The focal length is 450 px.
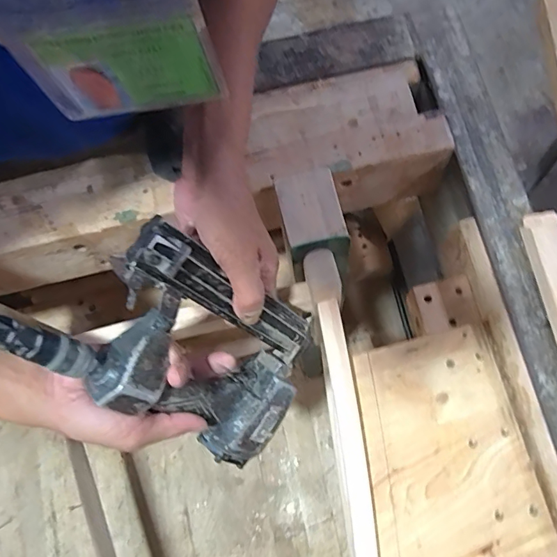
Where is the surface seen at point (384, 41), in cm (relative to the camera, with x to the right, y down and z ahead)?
(12.6, -27.1, 55.9)

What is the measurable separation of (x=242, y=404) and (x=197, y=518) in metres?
0.486

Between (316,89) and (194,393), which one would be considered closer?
(194,393)

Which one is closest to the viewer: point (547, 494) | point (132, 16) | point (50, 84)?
point (132, 16)

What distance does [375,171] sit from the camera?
0.494 metres

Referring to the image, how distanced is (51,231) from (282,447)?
54.3cm

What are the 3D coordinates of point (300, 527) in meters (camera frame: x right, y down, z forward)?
(0.039, 0.452, 0.767)

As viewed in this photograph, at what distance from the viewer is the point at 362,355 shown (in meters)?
0.471

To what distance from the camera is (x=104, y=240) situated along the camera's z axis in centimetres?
52.4

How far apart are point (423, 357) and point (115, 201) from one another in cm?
36.8

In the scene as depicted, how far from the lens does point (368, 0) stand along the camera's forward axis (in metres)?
1.661

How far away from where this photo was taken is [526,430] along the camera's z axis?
1.398ft

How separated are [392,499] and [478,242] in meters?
0.293

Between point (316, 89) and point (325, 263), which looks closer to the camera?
point (325, 263)

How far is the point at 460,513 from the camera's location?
0.405 metres

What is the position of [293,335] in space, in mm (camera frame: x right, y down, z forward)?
(16, 59, 453)

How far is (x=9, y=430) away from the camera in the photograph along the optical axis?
2.868ft

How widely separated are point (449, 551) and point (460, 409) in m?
0.138

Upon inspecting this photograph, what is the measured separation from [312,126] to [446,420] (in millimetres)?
348

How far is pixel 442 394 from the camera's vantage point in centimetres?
44.9

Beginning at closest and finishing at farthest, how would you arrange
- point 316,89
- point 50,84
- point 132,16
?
point 132,16
point 50,84
point 316,89

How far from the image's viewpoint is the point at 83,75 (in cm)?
27.7

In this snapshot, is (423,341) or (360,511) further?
(423,341)
